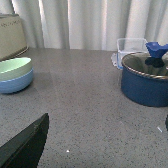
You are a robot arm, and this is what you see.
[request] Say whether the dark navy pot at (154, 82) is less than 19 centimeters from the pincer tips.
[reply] No
